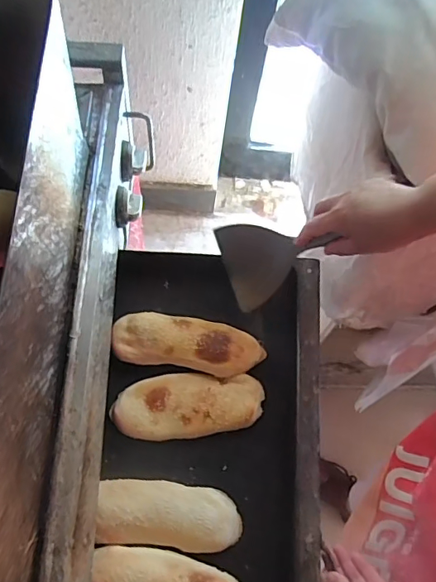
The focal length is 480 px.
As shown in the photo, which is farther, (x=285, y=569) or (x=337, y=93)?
(x=337, y=93)

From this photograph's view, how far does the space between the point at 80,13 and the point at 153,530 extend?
889 millimetres

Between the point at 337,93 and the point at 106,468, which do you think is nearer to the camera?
the point at 106,468

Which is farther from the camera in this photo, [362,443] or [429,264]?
[362,443]

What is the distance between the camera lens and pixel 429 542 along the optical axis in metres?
0.49

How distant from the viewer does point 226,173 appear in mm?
1505

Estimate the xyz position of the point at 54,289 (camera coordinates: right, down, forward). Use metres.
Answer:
(-0.168, 0.000, 0.478)

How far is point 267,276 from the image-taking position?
63.4 centimetres

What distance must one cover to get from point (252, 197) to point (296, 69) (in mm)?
390

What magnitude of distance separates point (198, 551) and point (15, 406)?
321 millimetres

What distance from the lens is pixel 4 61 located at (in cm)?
52.3

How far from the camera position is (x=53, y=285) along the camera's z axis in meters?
0.47

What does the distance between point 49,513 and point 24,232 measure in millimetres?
271

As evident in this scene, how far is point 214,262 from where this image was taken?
690 mm

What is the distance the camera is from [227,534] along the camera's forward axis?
0.54 m

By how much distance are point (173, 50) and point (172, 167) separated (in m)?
0.32

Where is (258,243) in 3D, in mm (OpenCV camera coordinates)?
(51, -58, 636)

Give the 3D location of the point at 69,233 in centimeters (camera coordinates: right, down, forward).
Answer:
(-17.0, -6.2, 53.9)

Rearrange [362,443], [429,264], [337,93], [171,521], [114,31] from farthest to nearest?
[362,443] → [114,31] → [337,93] → [429,264] → [171,521]

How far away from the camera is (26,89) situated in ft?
1.83

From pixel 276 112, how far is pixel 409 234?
0.92 meters

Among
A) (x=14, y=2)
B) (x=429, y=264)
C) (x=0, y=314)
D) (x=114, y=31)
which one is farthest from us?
(x=114, y=31)

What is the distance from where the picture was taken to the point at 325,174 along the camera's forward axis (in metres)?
0.78
